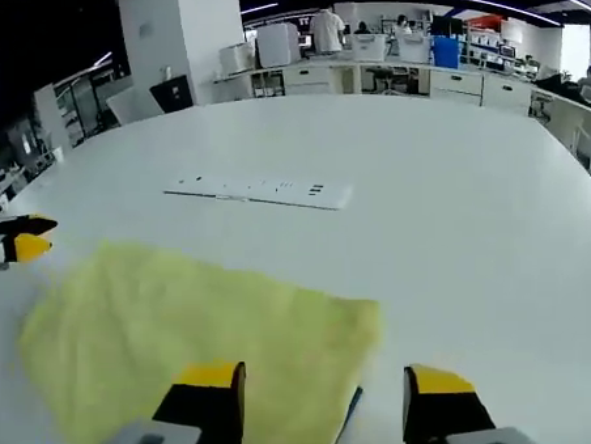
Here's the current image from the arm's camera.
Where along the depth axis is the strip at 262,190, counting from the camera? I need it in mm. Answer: 361 millimeters.
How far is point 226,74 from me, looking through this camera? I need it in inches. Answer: 90.4 inches.
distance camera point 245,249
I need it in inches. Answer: 10.7 inches.
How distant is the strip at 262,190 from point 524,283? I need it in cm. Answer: 32.1 centimeters.
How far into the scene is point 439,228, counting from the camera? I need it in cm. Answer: 25.2 centimeters.
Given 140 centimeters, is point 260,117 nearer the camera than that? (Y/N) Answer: Y.
